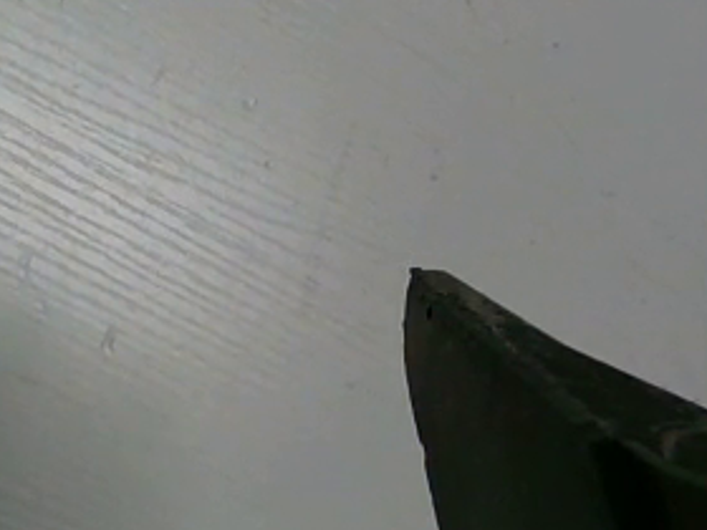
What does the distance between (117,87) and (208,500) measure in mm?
125

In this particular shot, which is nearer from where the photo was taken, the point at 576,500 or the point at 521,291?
the point at 576,500

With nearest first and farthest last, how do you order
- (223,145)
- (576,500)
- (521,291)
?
(576,500) < (223,145) < (521,291)

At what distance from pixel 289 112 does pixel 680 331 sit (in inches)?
6.55

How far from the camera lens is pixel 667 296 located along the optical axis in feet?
1.24

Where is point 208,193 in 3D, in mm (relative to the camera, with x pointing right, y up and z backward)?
(-43, 21, -294)

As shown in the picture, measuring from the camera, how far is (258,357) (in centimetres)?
30.3

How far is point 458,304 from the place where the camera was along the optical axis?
0.13m

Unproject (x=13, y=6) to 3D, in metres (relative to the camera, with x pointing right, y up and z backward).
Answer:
(-0.095, 0.073, -0.264)

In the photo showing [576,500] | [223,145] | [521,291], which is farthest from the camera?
[521,291]

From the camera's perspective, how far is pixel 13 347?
0.27 m

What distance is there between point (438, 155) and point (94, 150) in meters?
0.11

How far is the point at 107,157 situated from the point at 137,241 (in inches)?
1.02

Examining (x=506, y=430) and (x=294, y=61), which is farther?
(x=294, y=61)

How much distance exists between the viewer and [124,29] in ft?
0.92

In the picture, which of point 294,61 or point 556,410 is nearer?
point 556,410

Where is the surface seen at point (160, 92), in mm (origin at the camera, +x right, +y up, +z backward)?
(-57, 51, -286)

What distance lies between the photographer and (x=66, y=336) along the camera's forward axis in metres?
0.27

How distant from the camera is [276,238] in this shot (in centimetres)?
30.4

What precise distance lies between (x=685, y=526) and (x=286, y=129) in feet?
0.79

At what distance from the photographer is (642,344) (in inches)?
14.61

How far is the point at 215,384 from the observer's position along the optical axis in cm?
29.6
